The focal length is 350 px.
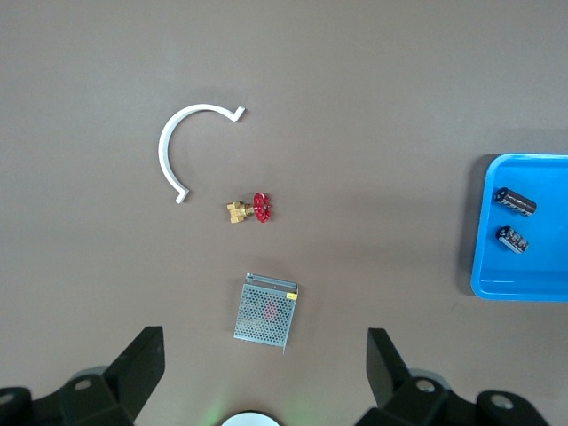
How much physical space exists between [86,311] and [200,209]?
0.311m

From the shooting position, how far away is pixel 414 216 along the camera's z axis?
62.4 centimetres

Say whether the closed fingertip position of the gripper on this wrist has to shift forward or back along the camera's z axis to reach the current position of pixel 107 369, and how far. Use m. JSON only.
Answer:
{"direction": "back", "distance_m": 0.049}

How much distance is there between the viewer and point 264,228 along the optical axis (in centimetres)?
63.3

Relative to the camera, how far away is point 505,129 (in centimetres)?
59.1

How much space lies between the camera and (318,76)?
0.579 meters

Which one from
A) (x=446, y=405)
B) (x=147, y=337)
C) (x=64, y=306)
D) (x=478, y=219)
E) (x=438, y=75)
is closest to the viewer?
(x=446, y=405)

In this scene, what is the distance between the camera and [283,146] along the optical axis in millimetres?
603

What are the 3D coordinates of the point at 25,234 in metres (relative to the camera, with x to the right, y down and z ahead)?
(-0.492, 0.034, 0.640)

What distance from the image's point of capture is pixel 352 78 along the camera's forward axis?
0.579 metres

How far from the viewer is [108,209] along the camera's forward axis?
0.630 m

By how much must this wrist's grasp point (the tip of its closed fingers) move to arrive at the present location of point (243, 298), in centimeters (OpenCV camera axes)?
(-6.8, 8.5, 45.6)

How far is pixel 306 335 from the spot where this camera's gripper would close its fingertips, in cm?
54.0

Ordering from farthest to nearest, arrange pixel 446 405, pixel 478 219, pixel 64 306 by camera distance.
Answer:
pixel 64 306 → pixel 478 219 → pixel 446 405

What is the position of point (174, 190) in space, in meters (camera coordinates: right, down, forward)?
(-0.204, -0.048, 0.622)

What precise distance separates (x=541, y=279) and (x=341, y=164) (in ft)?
1.433

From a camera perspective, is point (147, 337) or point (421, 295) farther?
point (421, 295)

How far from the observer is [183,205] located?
2.057ft

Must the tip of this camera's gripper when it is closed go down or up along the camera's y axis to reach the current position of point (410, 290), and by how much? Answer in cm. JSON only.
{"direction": "down", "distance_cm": 7.8}

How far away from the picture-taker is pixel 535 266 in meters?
0.639

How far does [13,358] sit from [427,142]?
905mm

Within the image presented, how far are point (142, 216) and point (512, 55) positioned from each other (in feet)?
2.292

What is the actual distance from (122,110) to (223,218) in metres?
0.257

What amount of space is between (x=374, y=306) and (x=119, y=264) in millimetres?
493

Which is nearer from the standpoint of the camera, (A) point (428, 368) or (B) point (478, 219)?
(B) point (478, 219)

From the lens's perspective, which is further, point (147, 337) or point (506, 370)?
point (506, 370)

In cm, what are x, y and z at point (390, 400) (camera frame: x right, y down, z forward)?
(3.0, 5.4, 9.9)
